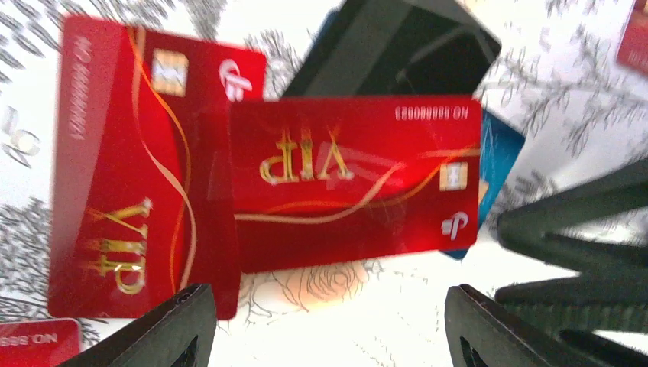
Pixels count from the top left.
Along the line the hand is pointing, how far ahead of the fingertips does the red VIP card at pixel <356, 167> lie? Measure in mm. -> 28
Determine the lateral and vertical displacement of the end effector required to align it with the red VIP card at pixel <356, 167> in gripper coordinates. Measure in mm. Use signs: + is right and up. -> 8, 30
